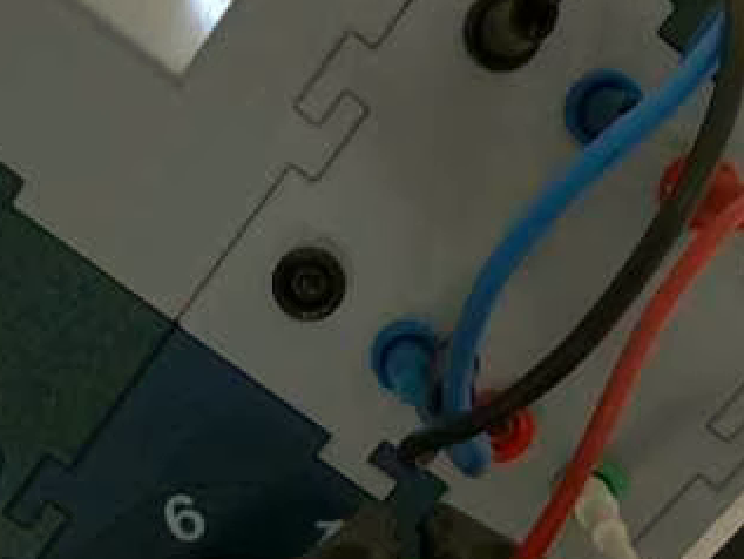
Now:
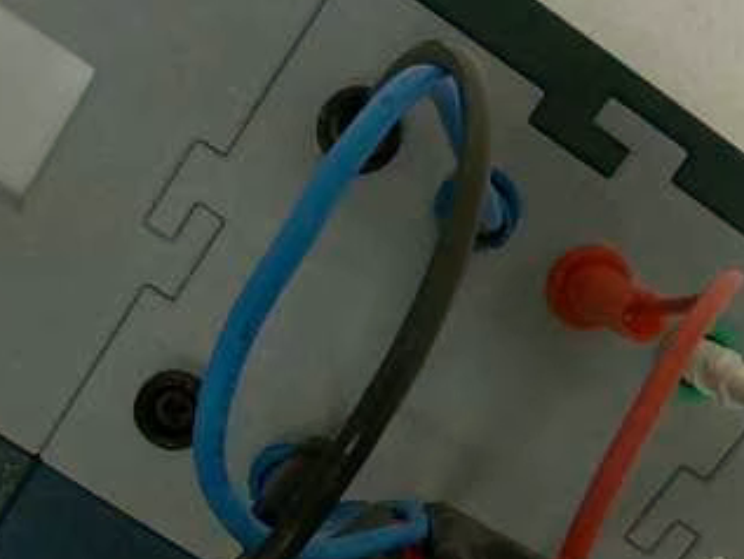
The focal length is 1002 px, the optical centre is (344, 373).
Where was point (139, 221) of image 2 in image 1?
[289, 106]
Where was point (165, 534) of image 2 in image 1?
[288, 400]
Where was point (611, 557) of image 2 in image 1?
[690, 448]
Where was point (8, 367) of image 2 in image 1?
[155, 236]
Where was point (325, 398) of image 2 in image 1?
[446, 282]
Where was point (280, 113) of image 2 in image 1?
[429, 12]
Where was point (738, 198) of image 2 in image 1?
out of view
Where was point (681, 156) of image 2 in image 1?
out of view
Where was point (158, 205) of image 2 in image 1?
[308, 91]
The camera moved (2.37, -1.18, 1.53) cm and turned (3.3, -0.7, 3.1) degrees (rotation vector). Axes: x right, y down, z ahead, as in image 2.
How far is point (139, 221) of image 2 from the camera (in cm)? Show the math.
Match in image 1: (289, 106)
Lens distortion: small
Corrected for the turn = (289, 106) rotated by (-3.3, 0.7, -3.1) degrees = (289, 170)
Disparity in x = 289 − 139 = 150 px
Pixels from centre = 289 − 344 = -55 px
Depth = (focal length × move right − pixels from centre × move ahead) / disparity = (1002 × 2.37 − (-55) × 1.53) / 150 = (2374.74 − (-84.15)) / 150 = 2458.89 / 150 = 16.4 cm
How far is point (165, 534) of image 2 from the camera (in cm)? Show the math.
Match in image 1: (288, 400)
Lens distortion: small
Corrected for the turn = (288, 400) rotated by (-3.3, 0.7, -3.1) degrees = (303, 461)
Disparity in x = 303 − 165 = 138 px
Pixels from centre = 303 − 344 = -41 px
Depth = (focal length × move right − pixels from centre × move ahead) / disparity = (1002 × 2.37 − (-41) × 1.53) / 138 = (2374.74 − (-62.73)) / 138 = 2437.47 / 138 = 17.7 cm
